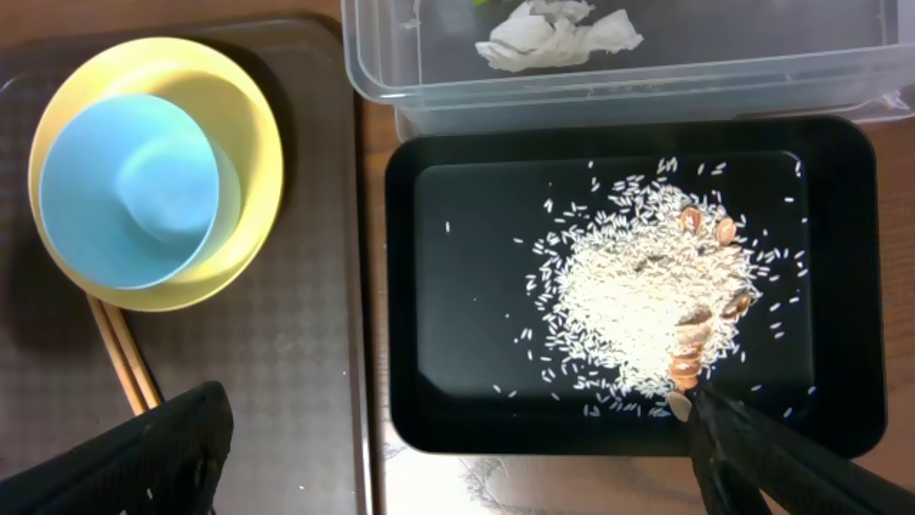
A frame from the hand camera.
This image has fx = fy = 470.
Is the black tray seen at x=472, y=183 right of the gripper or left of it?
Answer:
right
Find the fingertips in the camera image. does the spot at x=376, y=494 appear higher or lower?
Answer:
lower
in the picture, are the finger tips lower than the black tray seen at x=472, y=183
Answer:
yes
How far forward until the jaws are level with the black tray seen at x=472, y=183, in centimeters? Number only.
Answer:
23
